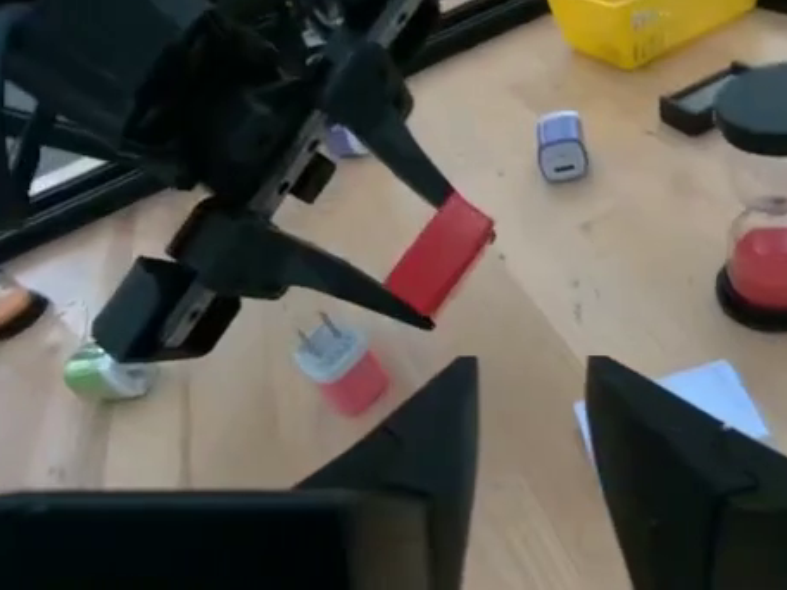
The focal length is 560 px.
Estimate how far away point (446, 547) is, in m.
0.069
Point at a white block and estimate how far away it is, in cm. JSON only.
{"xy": [720, 392], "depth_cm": 20.8}
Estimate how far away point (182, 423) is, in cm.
29.7
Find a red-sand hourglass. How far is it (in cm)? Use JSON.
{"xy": [779, 194], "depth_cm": 20.0}
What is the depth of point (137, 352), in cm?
19.3
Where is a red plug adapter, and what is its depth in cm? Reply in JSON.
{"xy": [342, 370], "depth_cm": 24.9}
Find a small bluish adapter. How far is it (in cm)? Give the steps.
Pixel: (560, 147)
Edge pixels: (559, 111), (564, 181)
Apparent size = √((564 − 559)² + (181 − 111)²) = 70 px
Actual size ≈ 4.4 cm
Distance from the camera = focal length × actual size / apparent size = 560 × 4.4 / 70 = 35.2 cm
